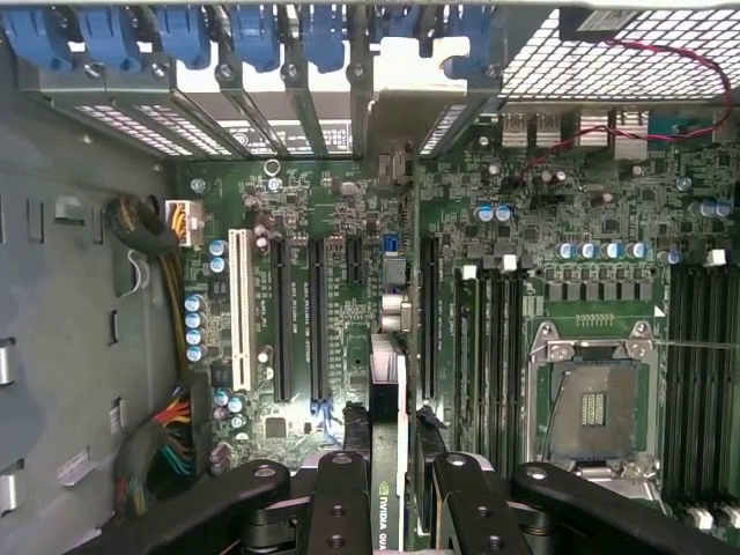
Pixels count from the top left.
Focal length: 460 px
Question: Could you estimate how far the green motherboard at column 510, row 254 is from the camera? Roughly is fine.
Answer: 236 mm

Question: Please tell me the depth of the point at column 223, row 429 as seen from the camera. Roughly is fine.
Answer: 255 mm

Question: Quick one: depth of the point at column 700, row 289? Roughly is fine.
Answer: 256 mm

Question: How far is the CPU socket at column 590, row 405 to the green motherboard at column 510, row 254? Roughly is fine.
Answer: 104 mm

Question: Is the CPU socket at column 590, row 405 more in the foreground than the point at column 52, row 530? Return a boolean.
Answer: False

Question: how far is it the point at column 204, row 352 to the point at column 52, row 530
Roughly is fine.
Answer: 108 mm

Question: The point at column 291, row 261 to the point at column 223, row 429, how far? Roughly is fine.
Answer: 102 mm

